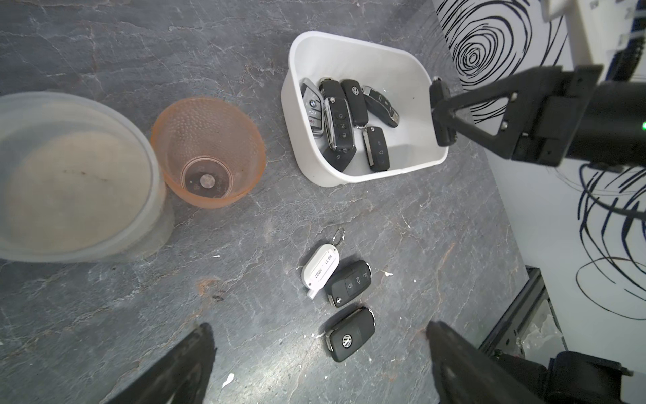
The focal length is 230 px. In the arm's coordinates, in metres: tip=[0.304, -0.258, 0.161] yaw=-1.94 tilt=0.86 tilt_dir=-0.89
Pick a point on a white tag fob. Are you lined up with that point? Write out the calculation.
White tag fob: pixel (321, 267)
Going straight down, the gripper lands at: (242, 294)
Gap right in the picture ≈ 0.083 m
Gap up in the picture ≈ 0.025 m
Picture right, in the arm's axes = (cos(yaw), sin(yaw)) = (cos(-1.94), sin(-1.94)) = (-0.361, -0.933)
Picture up, in the arm's axes = (-sin(yaw), cos(yaw)) = (0.933, -0.361)
Move = gap right × picture right + gap up × picture up = 0.083 × (-0.361, -0.933) + 0.025 × (0.933, -0.361) = (-0.007, -0.086) m
New position = tip + move = (0.304, -0.258) + (-0.007, -0.086) = (0.297, -0.344) m
Length of the move = √((-0.007)² + (-0.086)²) = 0.086 m
Lined up (within 0.02 m)? 0.086 ≥ 0.02, so no
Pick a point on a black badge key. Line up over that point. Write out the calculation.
Black badge key: pixel (350, 334)
Going straight down, the gripper lands at: (242, 294)
Gap right in the picture ≈ 0.118 m
Gap up in the picture ≈ -0.044 m
Picture right, in the arm's axes = (cos(yaw), sin(yaw)) = (cos(-1.94), sin(-1.94)) = (-0.361, -0.933)
Picture up, in the arm's axes = (-sin(yaw), cos(yaw)) = (0.933, -0.361)
Move = gap right × picture right + gap up × picture up = 0.118 × (-0.361, -0.933) + (-0.044) × (0.933, -0.361) = (-0.084, -0.094) m
New position = tip + move = (0.304, -0.258) + (-0.084, -0.094) = (0.220, -0.352) m
Length of the move = √((-0.084)² + (-0.094)²) = 0.126 m
Already lined up (within 0.02 m)? 0.126 ≥ 0.02, so no
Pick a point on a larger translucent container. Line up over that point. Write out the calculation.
Larger translucent container: pixel (69, 175)
Going straight down, the gripper lands at: (242, 294)
Gap right in the picture ≈ -0.096 m
Gap up in the picture ≈ 0.058 m
Picture right, in the arm's axes = (cos(yaw), sin(yaw)) = (cos(-1.94), sin(-1.94)) = (-0.361, -0.933)
Picture up, in the arm's axes = (-sin(yaw), cos(yaw)) = (0.933, -0.361)
Move = gap right × picture right + gap up × picture up = -0.096 × (-0.361, -0.933) + 0.058 × (0.933, -0.361) = (0.089, 0.069) m
New position = tip + move = (0.304, -0.258) + (0.089, 0.069) = (0.393, -0.189) m
Length of the move = √(0.089² + 0.069²) = 0.113 m
Already lined up (within 0.02 m)? 0.113 ≥ 0.02, so no
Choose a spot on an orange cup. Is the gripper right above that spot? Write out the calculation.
Orange cup: pixel (208, 154)
Going straight down, the gripper lands at: (242, 294)
Gap right in the picture ≈ -0.045 m
Gap up in the picture ≈ 0.127 m
Picture right, in the arm's axes = (cos(yaw), sin(yaw)) = (cos(-1.94), sin(-1.94)) = (-0.361, -0.933)
Picture up, in the arm's axes = (-sin(yaw), cos(yaw)) = (0.933, -0.361)
Move = gap right × picture right + gap up × picture up = -0.045 × (-0.361, -0.933) + 0.127 × (0.933, -0.361) = (0.135, -0.004) m
New position = tip + move = (0.304, -0.258) + (0.135, -0.004) = (0.439, -0.262) m
Length of the move = √(0.135² + (-0.004)²) = 0.135 m
Lined up (within 0.02 m)? 0.135 ≥ 0.02, so no
